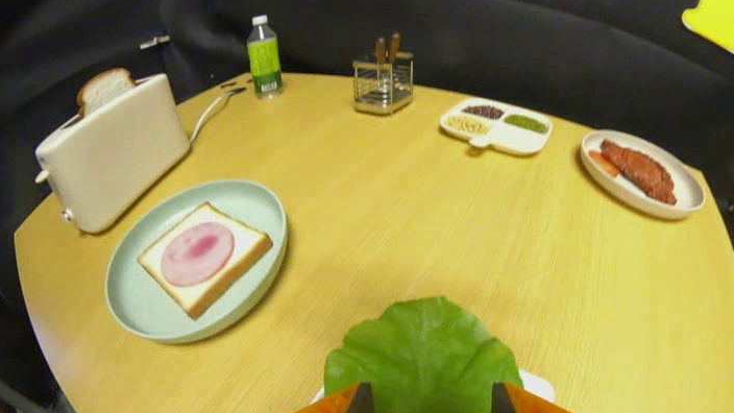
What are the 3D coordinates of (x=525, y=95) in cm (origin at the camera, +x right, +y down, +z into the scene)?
(29.9, -26.6, 59.8)

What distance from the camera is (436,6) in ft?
1.854

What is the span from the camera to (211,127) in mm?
582

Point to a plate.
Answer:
[130, 301]

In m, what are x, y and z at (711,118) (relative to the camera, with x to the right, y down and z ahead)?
(0.645, -0.246, 0.391)

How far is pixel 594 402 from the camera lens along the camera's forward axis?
0.499 ft

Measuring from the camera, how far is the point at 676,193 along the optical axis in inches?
12.80

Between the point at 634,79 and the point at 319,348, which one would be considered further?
the point at 634,79

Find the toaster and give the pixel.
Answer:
(109, 150)

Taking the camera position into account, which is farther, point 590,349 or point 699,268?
point 699,268

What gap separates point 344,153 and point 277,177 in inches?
3.76

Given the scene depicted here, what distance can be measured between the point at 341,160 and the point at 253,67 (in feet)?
1.270

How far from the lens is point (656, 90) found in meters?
0.439

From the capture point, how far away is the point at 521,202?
335 millimetres

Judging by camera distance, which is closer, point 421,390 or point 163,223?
point 421,390

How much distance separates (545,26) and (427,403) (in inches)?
26.53

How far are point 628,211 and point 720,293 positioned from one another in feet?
0.521

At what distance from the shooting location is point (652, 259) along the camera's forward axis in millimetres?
247

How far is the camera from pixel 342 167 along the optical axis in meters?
0.423
